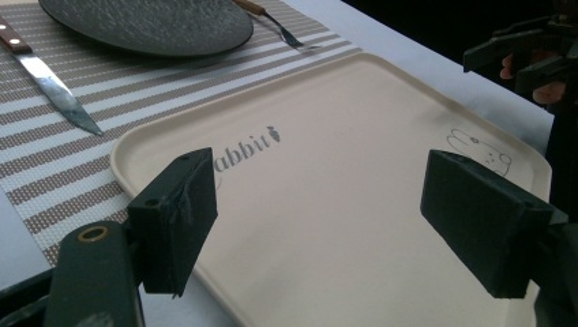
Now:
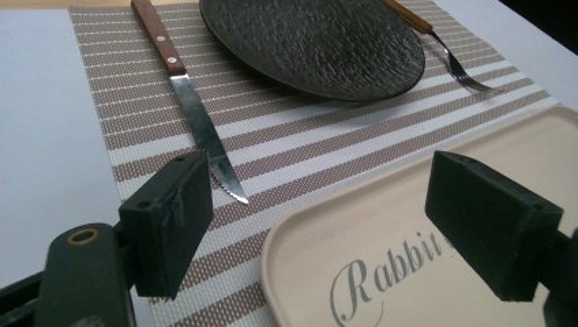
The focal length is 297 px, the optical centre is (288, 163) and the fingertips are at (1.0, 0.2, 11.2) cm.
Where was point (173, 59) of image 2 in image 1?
[16, 41]
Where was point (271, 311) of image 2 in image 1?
[129, 195]
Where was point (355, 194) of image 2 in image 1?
[195, 115]
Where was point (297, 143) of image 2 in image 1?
[148, 93]
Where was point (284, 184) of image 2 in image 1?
[137, 120]
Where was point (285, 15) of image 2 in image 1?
[132, 8]
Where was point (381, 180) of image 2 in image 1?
[217, 103]
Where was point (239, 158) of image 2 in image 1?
[94, 108]
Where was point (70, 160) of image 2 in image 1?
out of view
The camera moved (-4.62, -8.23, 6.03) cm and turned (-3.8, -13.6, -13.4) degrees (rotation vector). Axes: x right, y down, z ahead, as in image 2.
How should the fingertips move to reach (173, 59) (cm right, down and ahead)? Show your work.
In image 1: (16, 41)
Lens distortion: small
With the camera's turn undone = (16, 41) rotated by (3.8, 13.6, 13.4) degrees = (149, -8)
Disparity in y = -8 - 59 = -67 px
Pixels from centre = -8 - 163 = -171 px
Depth = (focal length * move down - pixels from centre * move ahead) / disparity = (297 * (-8.23) - (-171) * 6.03) / (-67) = (-2444.31 - (-1031.13)) / (-67) = -1413.18 / (-67) = 21.1 cm
Right of the camera = (x - centre x) * depth / focal length = (173 - 288) * 21.1 / 297 = -8.2 cm
Down from the camera = (y - centre y) * depth / focal length = (59 - 163) * 21.1 / 297 = -7.4 cm
Offset = (right, down, depth) - fingertips = (-8.2, -7.4, 21.1) - (1.0, 0.2, 11.2) = (-9.2, -7.6, 9.9) cm
Between the fingers? no
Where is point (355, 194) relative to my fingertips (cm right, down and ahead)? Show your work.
In image 1: (195, 115)
Lens distortion: small
With the camera's turn undone = (195, 115) rotated by (3.8, 13.6, 13.4) degrees = (282, 85)
Disparity in y = 85 - 194 = -109 px
Pixels from centre = 85 - 163 = -78 px
Depth = (focal length * move down - pixels from centre * move ahead) / disparity = (297 * (-8.23) - (-78) * 6.03) / (-109) = (-2444.31 - (-470.34)) / (-109) = -1973.97 / (-109) = 18.1 cm
Right of the camera = (x - centre x) * depth / focal length = (355 - 288) * 18.1 / 297 = 4.1 cm
Down from the camera = (y - centre y) * depth / focal length = (194 - 163) * 18.1 / 297 = 1.9 cm
Offset = (right, down, depth) - fingertips = (4.1, 1.9, 18.1) - (1.0, 0.2, 11.2) = (3.1, 1.7, 6.9) cm
Between the fingers? no
